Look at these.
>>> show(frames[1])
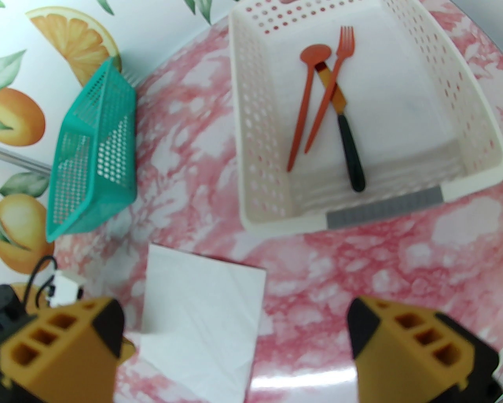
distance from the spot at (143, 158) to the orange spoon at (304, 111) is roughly 29.3 centimeters
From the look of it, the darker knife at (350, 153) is 22.7 centimeters from the camera.
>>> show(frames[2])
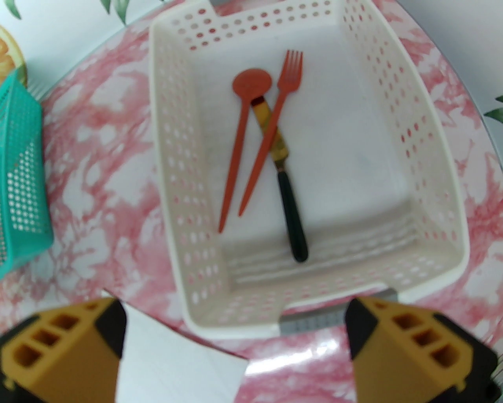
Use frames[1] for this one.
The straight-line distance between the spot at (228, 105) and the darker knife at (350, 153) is 19.0 centimeters.
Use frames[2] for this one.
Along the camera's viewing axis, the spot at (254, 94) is 25.3 centimeters out.
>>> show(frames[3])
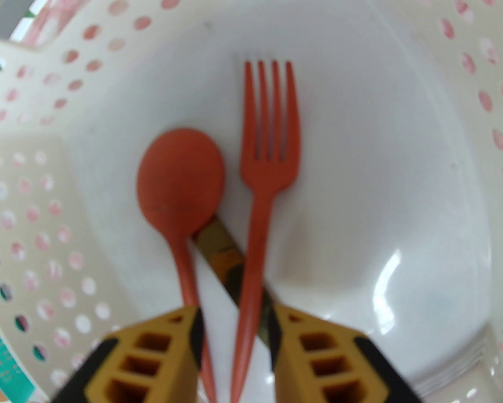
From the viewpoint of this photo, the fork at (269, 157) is 9.8 centimeters away.
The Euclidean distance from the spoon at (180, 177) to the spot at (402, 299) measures 11.0 centimeters.
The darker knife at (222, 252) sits 10.6 centimeters from the camera.
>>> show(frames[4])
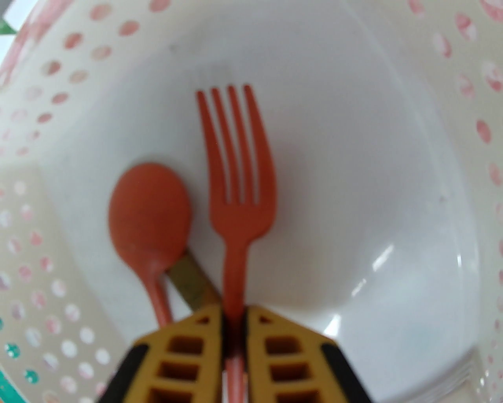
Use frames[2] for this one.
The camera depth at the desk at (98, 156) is 31.1 centimeters.
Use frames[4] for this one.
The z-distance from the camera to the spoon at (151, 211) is 9.8 centimeters.
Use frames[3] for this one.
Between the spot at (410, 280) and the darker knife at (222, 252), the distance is 8.3 centimeters.
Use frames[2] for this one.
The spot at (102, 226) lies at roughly 29.3 centimeters from the camera.
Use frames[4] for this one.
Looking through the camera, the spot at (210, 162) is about 8.4 centimeters away.
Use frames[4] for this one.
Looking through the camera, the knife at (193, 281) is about 10.1 centimeters away.
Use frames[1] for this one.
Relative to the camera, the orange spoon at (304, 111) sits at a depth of 27.7 centimeters.
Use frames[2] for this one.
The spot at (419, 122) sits 15.8 centimeters from the camera.
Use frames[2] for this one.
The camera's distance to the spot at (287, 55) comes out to 24.9 centimeters.
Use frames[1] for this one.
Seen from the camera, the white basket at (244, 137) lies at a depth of 22.2 centimeters.
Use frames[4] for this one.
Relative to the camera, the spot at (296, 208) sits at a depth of 8.8 centimeters.
